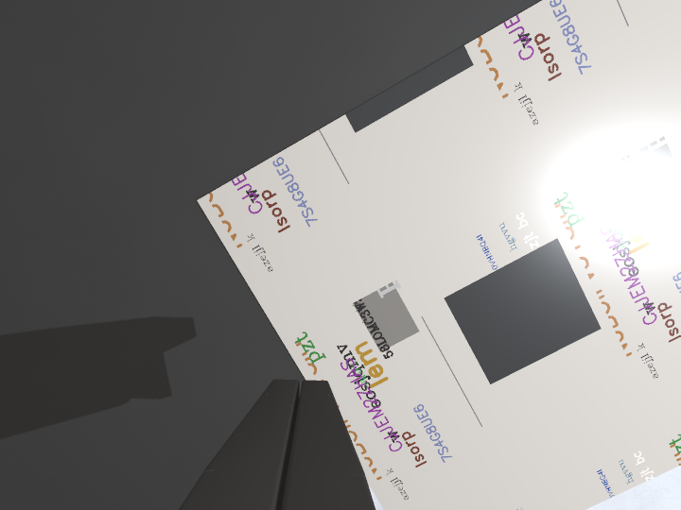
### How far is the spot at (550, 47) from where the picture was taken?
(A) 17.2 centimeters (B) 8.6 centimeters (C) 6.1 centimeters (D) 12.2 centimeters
A

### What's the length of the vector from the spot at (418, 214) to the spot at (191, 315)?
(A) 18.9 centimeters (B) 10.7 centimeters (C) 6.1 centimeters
B

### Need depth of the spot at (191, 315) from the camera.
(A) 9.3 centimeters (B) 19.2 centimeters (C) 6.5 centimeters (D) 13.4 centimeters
B

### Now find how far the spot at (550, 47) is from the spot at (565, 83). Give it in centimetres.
1.5 centimeters

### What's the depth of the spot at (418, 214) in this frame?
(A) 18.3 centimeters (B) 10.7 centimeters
A

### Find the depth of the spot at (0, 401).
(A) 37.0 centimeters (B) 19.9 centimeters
B

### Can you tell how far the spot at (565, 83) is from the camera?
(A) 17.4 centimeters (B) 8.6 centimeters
A

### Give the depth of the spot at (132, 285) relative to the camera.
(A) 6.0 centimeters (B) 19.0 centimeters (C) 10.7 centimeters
B

